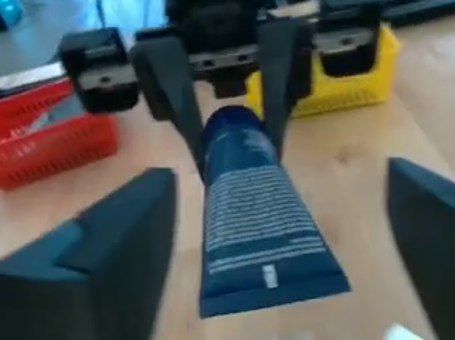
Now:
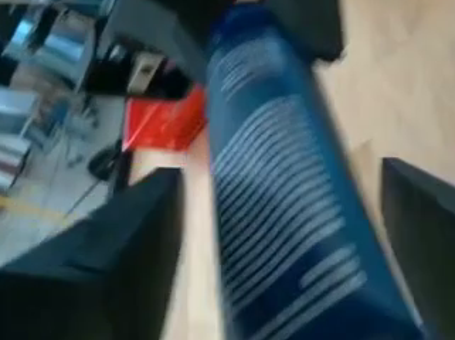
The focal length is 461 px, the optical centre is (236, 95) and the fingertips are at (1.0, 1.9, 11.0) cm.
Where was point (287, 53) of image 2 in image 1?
[270, 147]
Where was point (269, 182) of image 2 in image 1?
[264, 201]
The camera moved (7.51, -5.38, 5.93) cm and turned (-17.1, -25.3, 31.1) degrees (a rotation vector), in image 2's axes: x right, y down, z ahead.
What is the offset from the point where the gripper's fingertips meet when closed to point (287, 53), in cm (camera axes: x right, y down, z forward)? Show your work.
In image 1: (270, 147)
Lens distortion: small
Corrected for the turn = (270, 147) rotated by (17.1, 25.3, -31.1) degrees = (477, -81)
Shift in x = 477 - 287 = 190 px
Pixels from centre = 477 - 236 = 241 px
Depth = (focal length × move right - pixels from centre × move ahead) / shift = (461 × 7.51 - 241 × 5.93) / 190 = (3462.11 - 1429.13) / 190 = 2032.98 / 190 = 10.7 cm
Right of the camera = (x - centre x) × depth / focal length = (287 - 236) × 10.7 / 461 = 1.2 cm
Down from the camera = (y - centre y) × depth / focal length = (53 - 95) × 10.7 / 461 = -1.0 cm
From the fingertips = (right, down, depth) - fingertips = (1.2, -1.0, 10.7) - (1.0, 1.9, 11.0) = (0.2, -2.9, -0.3) cm
Between the fingers? no
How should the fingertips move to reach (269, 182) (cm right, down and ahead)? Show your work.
In image 1: (264, 201)
Lens distortion: small
Corrected for the turn = (264, 201) rotated by (17.1, 25.3, -31.1) degrees = (499, -23)
Shift in x = 499 - 269 = 230 px
Pixels from centre = 499 - 236 = 263 px
Depth = (focal length × move right - pixels from centre × move ahead) / shift = (461 × 7.51 - 263 × 5.93) / 230 = (3462.11 - 1559.59) / 230 = 1902.52 / 230 = 8.3 cm
Right of the camera = (x - centre x) × depth / focal length = (269 - 236) × 8.3 / 461 = 0.6 cm
Down from the camera = (y - centre y) × depth / focal length = (182 - 95) × 8.3 / 461 = 1.6 cm
From the fingertips = (right, down, depth) - fingertips = (0.6, 1.6, 8.3) - (1.0, 1.9, 11.0) = (-0.4, -0.3, -2.7) cm
Between the fingers? maybe
